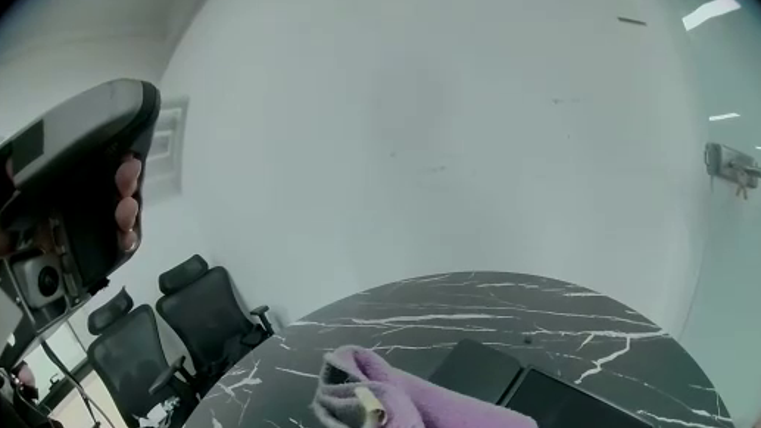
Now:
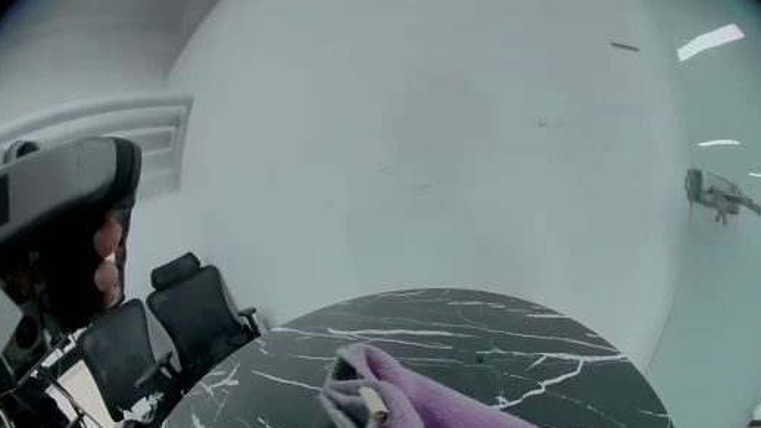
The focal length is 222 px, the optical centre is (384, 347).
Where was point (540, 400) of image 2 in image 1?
[599, 379]
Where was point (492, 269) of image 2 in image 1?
[515, 251]
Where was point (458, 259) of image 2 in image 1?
[479, 242]
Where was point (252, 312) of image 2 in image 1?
[264, 310]
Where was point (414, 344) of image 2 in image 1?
[452, 329]
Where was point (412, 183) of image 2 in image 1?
[427, 165]
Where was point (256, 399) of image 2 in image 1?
[284, 397]
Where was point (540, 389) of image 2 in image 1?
[596, 367]
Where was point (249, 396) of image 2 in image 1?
[275, 394]
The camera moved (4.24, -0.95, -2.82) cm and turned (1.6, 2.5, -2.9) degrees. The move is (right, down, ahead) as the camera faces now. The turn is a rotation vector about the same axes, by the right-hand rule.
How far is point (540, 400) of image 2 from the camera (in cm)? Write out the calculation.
Match in image 1: (599, 379)
Lens distortion: too large to triangulate
Depth by eye ≈ 22.0 cm
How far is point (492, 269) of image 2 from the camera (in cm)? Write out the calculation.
Match in image 1: (515, 251)
Lens distortion: too large to triangulate
Depth by eye ≈ 63.5 cm
